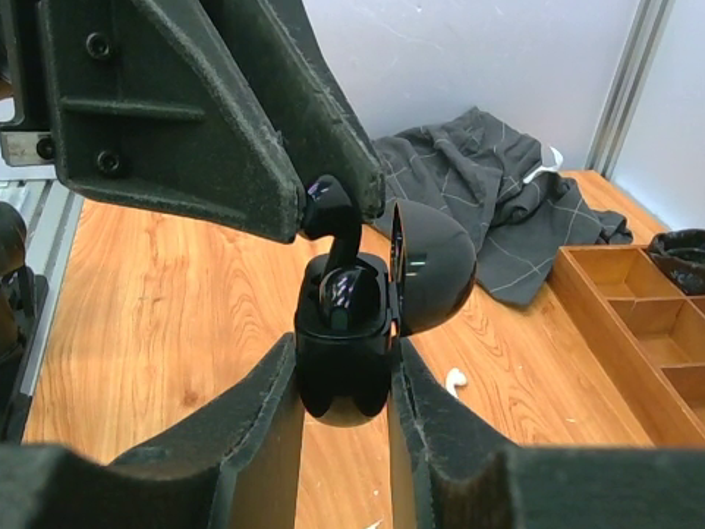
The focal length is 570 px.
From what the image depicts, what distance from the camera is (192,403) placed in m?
0.443

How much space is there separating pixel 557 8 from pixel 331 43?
0.298 meters

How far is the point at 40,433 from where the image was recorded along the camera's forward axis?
41.2cm

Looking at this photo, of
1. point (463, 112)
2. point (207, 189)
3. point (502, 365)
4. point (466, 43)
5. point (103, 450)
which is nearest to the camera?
point (207, 189)

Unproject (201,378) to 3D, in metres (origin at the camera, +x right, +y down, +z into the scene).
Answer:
(-0.122, 0.092, 0.464)

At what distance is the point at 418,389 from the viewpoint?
4.13 inches

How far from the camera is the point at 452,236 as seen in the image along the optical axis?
0.118m

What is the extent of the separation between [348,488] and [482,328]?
0.708 feet

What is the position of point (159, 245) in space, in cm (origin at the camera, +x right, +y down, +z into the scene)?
(-20.6, -2.0, 61.5)

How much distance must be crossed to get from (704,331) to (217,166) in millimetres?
506

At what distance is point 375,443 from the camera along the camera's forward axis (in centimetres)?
42.4

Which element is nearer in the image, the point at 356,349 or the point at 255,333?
the point at 356,349

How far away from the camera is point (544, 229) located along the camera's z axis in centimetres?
63.6

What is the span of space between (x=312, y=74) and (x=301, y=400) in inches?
3.03

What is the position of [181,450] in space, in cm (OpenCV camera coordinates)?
(-2.3, 2.5, 7.7)

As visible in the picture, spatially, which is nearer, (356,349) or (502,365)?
(356,349)

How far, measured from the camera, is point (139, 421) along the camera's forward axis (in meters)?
0.426

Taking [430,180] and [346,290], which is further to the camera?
[430,180]

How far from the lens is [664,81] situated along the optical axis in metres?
0.747

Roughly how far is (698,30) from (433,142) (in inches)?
13.98

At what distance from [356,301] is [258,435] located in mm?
37

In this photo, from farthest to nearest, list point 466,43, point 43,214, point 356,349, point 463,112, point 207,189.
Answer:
1. point 463,112
2. point 466,43
3. point 43,214
4. point 207,189
5. point 356,349

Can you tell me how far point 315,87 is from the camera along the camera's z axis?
136 millimetres
